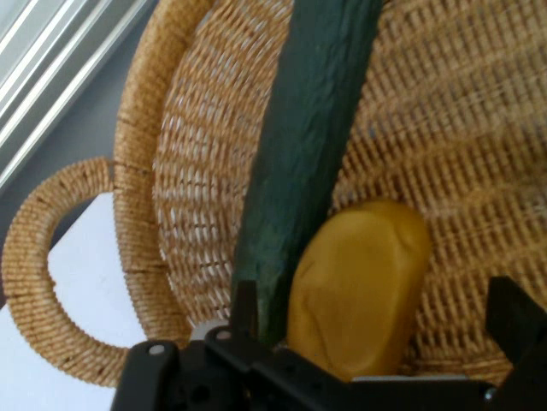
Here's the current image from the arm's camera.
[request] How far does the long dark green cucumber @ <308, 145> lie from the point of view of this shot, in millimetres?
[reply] 220 millimetres
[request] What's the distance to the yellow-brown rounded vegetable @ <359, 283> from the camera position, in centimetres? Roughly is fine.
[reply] 21 centimetres
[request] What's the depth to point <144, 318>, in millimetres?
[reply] 237 millimetres
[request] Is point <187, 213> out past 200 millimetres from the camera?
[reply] yes
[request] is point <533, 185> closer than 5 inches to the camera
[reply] no
